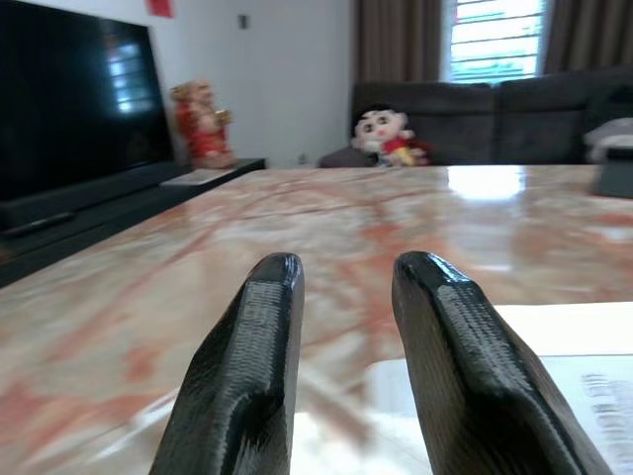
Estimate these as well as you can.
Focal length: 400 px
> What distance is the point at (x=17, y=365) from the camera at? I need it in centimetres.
28.8 cm.
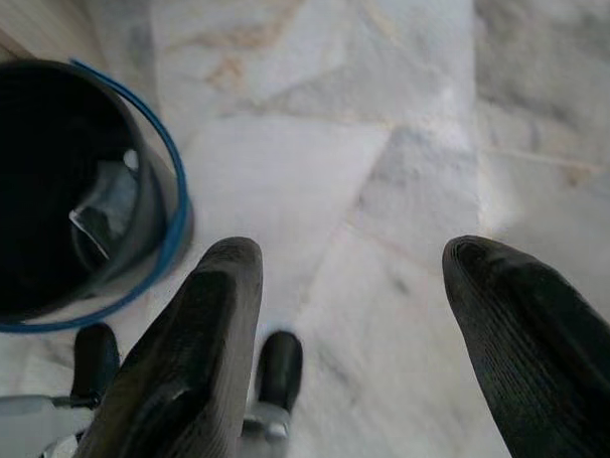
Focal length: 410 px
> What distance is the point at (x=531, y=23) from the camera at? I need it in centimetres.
68.8 cm.
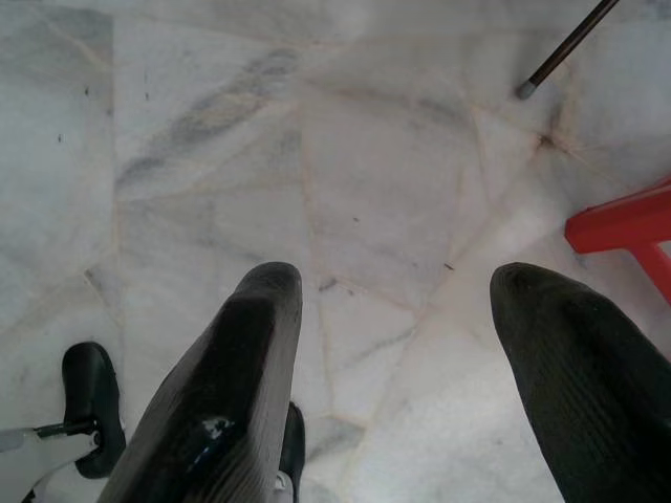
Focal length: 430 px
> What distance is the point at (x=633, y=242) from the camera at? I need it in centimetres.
61.1 cm.
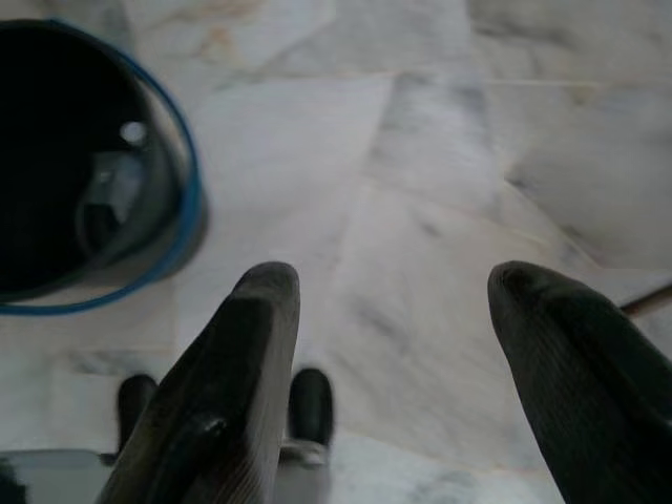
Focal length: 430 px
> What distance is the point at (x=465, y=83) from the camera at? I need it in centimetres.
69.2 cm.
